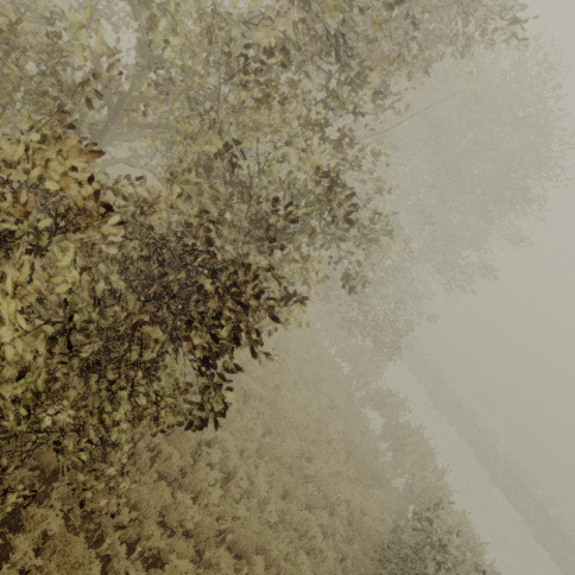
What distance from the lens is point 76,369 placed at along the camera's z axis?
5.38 meters

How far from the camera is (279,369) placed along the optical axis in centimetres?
1697

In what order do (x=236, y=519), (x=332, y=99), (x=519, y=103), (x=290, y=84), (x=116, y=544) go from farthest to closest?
1. (x=519, y=103)
2. (x=236, y=519)
3. (x=116, y=544)
4. (x=290, y=84)
5. (x=332, y=99)

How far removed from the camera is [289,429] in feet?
46.7

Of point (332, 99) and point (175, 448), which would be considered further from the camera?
point (175, 448)

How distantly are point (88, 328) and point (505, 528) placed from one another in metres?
33.5

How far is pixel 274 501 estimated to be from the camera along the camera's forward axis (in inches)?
442

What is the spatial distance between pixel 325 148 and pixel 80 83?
2.60 meters

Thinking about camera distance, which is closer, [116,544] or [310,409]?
[116,544]

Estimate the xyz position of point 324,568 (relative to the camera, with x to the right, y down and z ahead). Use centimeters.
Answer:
(82, 645, 1098)

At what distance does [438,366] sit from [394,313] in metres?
26.4

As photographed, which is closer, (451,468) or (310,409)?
(310,409)

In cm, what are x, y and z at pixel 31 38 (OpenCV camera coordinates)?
(-330, -321, 536)

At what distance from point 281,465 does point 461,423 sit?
2809 centimetres

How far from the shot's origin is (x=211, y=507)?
31.4ft

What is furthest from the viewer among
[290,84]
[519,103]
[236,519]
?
[519,103]

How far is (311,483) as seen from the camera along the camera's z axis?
42.4ft

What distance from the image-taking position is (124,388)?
4983mm

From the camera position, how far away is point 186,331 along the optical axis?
3.94m
